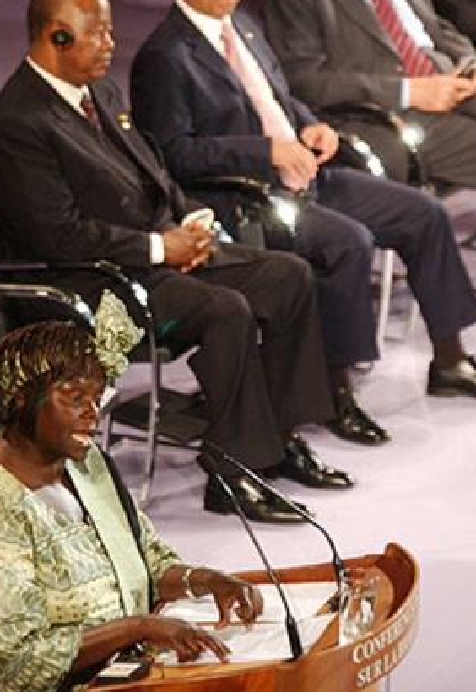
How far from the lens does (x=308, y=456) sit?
452 inches

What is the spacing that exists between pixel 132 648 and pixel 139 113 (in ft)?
19.3

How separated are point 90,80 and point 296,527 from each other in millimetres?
1244

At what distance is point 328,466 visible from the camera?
1159 centimetres

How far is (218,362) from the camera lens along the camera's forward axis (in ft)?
36.3

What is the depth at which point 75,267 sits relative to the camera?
10.9 meters

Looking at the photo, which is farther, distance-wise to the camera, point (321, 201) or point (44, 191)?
point (321, 201)

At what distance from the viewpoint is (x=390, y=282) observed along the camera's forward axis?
1379 centimetres

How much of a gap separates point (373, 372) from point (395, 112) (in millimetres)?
948

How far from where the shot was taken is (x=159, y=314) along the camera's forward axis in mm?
11156

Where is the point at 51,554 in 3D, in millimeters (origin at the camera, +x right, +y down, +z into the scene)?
(-262, 293, 6491)

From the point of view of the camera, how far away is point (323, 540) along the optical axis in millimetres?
10777

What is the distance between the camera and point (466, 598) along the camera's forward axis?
33.1 ft

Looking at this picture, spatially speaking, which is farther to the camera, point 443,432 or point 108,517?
point 443,432

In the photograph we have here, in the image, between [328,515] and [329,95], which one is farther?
[329,95]

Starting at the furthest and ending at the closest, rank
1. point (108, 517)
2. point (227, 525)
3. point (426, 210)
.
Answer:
point (426, 210) > point (227, 525) > point (108, 517)

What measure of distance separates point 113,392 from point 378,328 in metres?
3.46

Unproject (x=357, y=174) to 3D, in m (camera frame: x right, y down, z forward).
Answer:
(0.34, -0.49, 13.14)

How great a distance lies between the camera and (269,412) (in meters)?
11.1

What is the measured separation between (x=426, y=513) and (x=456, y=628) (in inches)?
51.9

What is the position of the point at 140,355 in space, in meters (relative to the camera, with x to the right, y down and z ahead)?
(-0.23, 0.02, 10.99)

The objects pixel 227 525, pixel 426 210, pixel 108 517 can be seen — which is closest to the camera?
pixel 108 517

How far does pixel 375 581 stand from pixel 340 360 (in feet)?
17.7
